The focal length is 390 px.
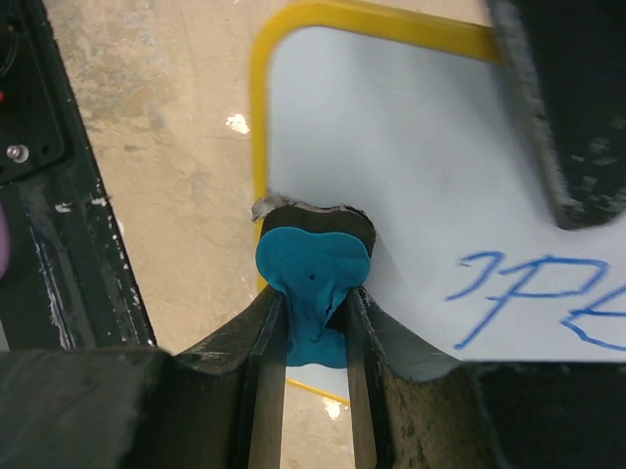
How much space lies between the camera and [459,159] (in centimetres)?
11.0

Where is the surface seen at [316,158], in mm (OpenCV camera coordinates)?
(-1, -25, 120)

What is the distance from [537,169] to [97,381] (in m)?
0.114

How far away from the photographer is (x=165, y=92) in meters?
0.277

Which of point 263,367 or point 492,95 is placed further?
point 492,95

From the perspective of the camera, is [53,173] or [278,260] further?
[53,173]

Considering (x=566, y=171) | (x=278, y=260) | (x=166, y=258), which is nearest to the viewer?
(x=566, y=171)

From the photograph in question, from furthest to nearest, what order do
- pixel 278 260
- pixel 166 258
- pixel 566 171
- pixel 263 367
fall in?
pixel 166 258 → pixel 278 260 → pixel 566 171 → pixel 263 367

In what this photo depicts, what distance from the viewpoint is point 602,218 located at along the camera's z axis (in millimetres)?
99

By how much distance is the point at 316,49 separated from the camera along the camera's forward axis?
0.094m

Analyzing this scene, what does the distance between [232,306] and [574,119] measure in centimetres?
23.2

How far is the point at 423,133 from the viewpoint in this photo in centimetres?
10.7

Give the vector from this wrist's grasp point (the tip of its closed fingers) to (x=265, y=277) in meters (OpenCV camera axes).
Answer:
(-0.016, -0.006, -0.027)

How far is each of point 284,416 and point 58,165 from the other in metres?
0.248

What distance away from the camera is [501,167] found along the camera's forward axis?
0.360 feet

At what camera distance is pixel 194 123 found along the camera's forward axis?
10.78 inches

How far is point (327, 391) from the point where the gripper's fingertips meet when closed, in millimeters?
138

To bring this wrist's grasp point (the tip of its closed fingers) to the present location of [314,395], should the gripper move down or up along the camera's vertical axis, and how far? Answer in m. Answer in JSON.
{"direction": "down", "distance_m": 0.087}

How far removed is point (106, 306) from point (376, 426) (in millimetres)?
263

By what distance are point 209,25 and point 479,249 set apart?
0.249 m

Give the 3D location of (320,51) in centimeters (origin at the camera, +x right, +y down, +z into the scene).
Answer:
(0.0, -4.7, 9.5)

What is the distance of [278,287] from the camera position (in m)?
0.124

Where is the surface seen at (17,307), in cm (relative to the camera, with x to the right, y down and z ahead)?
(-22.8, 5.0, 28.6)

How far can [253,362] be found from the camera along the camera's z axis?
0.243 ft

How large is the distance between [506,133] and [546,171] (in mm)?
15

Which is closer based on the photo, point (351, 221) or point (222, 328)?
point (222, 328)

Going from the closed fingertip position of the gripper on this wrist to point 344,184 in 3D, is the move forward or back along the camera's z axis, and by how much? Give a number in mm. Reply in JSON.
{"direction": "back", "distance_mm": 25}
